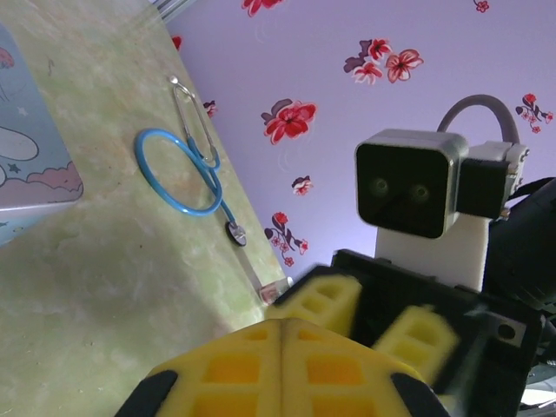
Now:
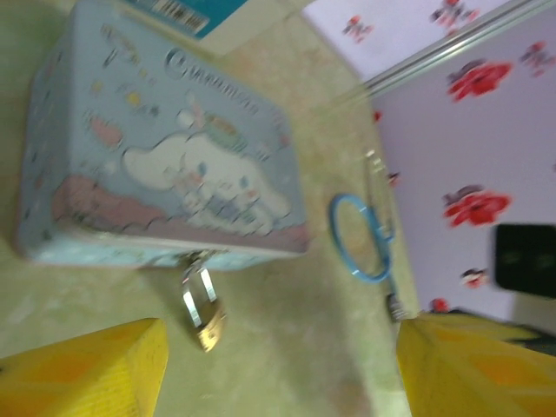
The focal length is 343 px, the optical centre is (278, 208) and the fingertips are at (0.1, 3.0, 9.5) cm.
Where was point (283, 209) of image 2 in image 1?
[24, 152]
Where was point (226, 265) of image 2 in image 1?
out of view
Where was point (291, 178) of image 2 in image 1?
[30, 110]
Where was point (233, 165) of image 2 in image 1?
out of view
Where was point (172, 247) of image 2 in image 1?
out of view
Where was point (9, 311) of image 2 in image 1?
out of view
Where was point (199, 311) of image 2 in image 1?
out of view
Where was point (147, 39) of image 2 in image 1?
out of view
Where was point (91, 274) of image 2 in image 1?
out of view
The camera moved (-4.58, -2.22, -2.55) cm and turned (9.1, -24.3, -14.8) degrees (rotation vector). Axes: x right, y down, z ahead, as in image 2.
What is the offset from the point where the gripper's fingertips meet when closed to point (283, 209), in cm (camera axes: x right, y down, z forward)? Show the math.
Same point in image 1: (24, 152)
Lens distortion: small
With the camera's turn undone = (24, 152) rotated by (-9.1, 24.3, 14.8) degrees = (217, 178)
Parallax in x = 217 - 283 = -66 px
Pixels from centre = 217 - 278 = -61 px
Depth = (focal length × move right - pixels from centre × move ahead) / parallax = (343 × (-4.58) - (-61) × (-2.55)) / (-66) = (-1570.94 - 155.55) / (-66) = -1726.49 / (-66) = 26.2 cm
Right of the camera = (x - centre x) × depth / focal length = (283 - 278) × 26.2 / 343 = 0.4 cm
Down from the camera = (y - centre y) × depth / focal length = (209 - 208) × 26.2 / 343 = 0.1 cm
From the fingertips = (right, down, depth) - fingertips = (0.4, 0.1, 26.2) - (0.1, 3.0, 9.5) = (0.3, -2.9, 16.7) cm
Is that point where the fingertips would close? no
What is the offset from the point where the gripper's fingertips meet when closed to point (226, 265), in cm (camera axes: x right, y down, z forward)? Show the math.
Same point in image 1: out of view, so can't triangulate
Depth ≈ 26.2 cm
Right of the camera = (x - centre x) × depth / focal length = (226 - 278) × 26.2 / 343 = -4.0 cm
Down from the camera = (y - centre y) × depth / focal length = (265 - 208) × 26.2 / 343 = 4.4 cm
From the fingertips = (right, down, depth) - fingertips = (-4.0, 4.4, 26.2) - (0.1, 3.0, 9.5) = (-4.1, 1.4, 16.7) cm
Is that point where the fingertips would close? no
